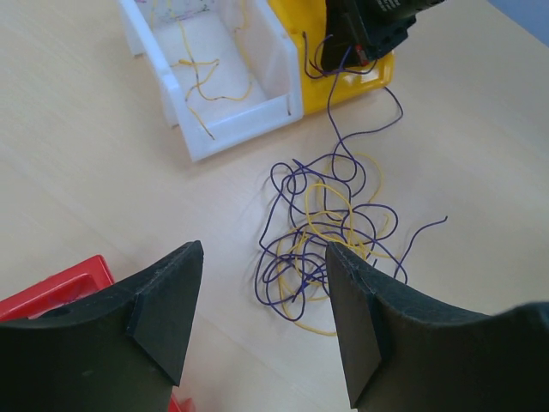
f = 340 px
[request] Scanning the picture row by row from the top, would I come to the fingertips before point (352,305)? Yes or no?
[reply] yes
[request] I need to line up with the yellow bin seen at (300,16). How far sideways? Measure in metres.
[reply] right: 0.030 metres
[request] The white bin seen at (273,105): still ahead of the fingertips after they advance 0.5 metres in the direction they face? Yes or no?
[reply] no
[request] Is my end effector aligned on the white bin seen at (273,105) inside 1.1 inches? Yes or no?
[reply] no
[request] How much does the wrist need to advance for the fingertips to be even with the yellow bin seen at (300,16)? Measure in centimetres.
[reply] 26.8 centimetres
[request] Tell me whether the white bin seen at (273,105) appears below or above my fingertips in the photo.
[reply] above
